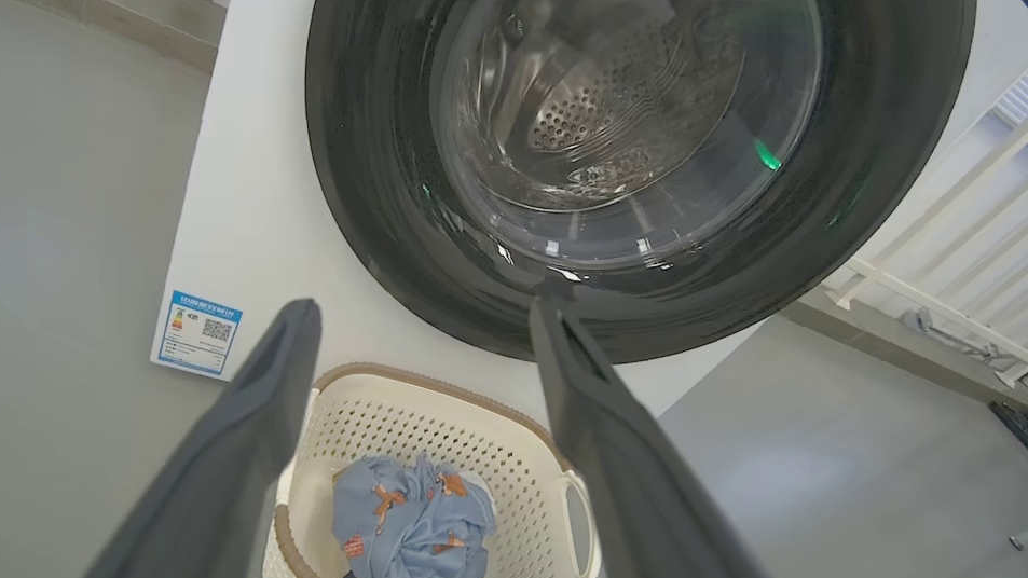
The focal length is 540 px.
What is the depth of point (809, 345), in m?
1.501
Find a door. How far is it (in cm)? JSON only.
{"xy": [377, 168], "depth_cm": 40.5}
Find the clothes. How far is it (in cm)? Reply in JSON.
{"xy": [409, 535], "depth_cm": 45.2}
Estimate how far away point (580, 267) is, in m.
0.500
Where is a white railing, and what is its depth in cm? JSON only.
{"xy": [971, 187], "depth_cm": 145.0}
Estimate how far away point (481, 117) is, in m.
0.455
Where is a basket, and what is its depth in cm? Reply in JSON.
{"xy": [441, 427], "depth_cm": 58.2}
